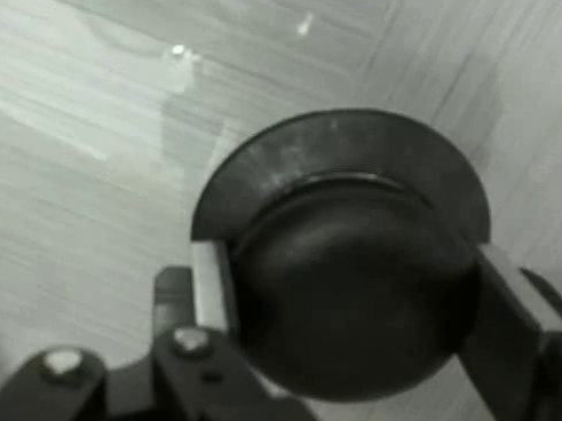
From the viewpoint of this photo, pixel (517, 60) is 212 mm away.
The picture puts pixel (55, 354) at a depth of 116 mm.
Seen from the camera, of pixel (207, 272) and pixel (32, 415) the further one is pixel (207, 272).
Comparing pixel (377, 362) with pixel (503, 200), the object at greater depth is pixel (503, 200).
Relative to the camera, pixel (536, 103) sits at a depth of 217 mm.
Straight-line distance, pixel (55, 354) to pixel (377, 362): 68 mm.
A string stretched from pixel (503, 200) to pixel (32, 415) would measure 156 mm.
